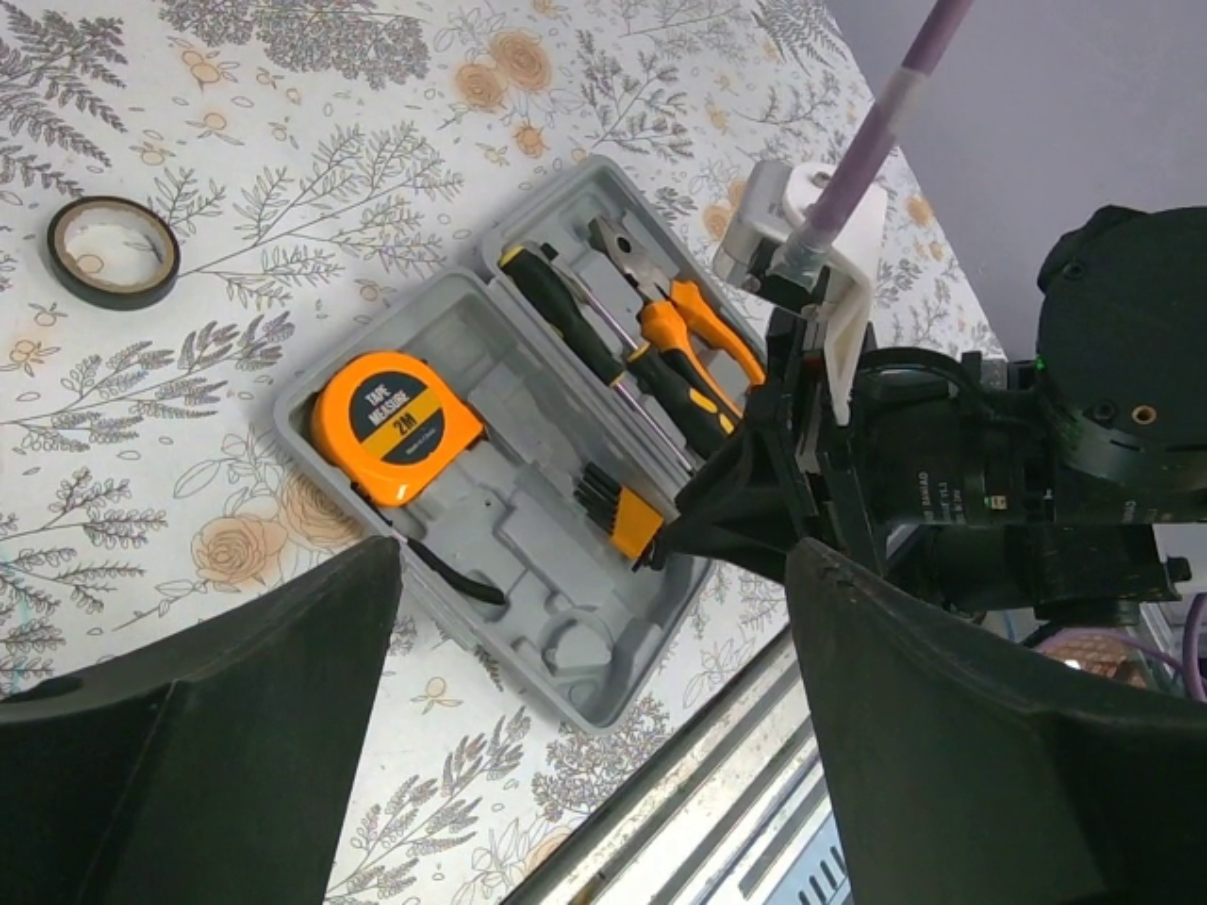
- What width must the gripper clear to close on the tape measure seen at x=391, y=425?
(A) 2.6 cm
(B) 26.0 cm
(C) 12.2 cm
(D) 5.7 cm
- D
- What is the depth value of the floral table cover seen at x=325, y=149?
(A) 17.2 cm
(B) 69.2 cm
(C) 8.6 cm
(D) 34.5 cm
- D
